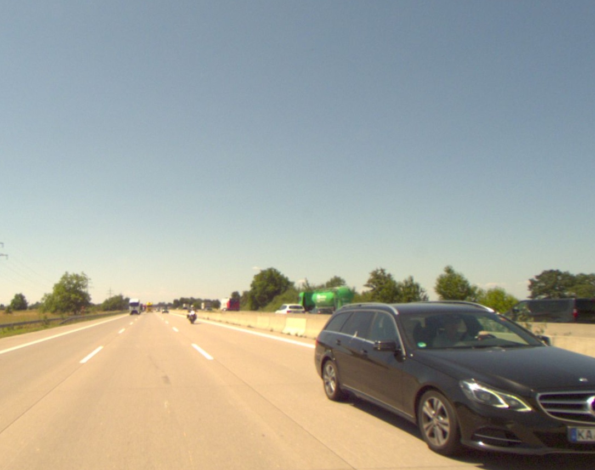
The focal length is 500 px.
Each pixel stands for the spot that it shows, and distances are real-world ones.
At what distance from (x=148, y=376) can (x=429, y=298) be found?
62702 millimetres

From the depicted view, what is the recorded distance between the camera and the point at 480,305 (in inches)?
2088

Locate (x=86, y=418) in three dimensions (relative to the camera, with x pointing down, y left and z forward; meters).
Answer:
(2.71, 3.07, 6.66)

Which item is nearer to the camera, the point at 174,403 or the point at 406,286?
the point at 174,403

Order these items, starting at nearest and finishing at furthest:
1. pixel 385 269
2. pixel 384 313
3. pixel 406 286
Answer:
pixel 384 313 → pixel 406 286 → pixel 385 269

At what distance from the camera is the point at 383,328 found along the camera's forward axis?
9880 mm

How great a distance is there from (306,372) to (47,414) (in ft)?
14.6

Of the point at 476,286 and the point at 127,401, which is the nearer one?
the point at 127,401

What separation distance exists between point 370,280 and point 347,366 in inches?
3031

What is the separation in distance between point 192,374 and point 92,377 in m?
2.40

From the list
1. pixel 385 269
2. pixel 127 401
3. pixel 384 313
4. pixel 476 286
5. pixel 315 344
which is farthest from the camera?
pixel 385 269

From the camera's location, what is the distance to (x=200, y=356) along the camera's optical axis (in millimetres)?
15541

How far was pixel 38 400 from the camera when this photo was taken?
788 centimetres

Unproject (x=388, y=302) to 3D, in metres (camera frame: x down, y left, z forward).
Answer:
(9.12, -11.09, 70.66)

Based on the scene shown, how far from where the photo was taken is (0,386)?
9.37 meters

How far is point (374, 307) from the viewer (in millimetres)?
72519

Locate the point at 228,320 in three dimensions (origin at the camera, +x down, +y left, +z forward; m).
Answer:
(7.56, 6.16, 44.70)

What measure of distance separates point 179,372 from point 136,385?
7.01ft

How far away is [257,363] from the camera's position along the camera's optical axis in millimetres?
13720

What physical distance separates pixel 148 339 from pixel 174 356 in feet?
28.7

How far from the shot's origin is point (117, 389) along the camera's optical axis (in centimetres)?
921

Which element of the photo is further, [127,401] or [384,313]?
[384,313]

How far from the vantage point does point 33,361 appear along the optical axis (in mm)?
14090
